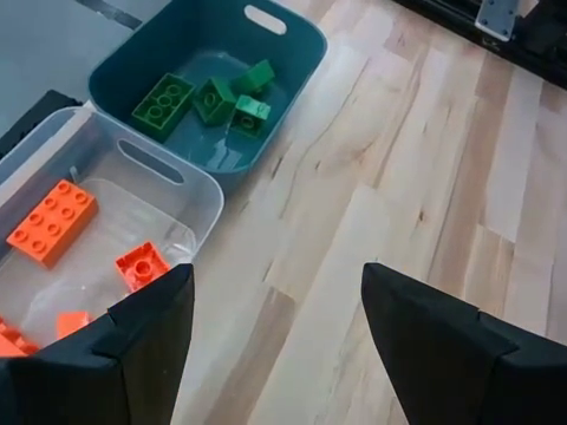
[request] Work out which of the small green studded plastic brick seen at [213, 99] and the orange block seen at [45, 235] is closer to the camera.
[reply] The closer one is the orange block.
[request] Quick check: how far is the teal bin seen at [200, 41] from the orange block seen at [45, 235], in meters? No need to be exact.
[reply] It's about 0.26 m.
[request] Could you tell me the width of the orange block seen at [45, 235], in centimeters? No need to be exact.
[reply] 4 cm
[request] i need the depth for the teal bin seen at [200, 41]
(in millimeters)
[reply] It's roughly 416 mm from the lens.
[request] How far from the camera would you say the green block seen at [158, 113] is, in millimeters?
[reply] 363 mm or so.
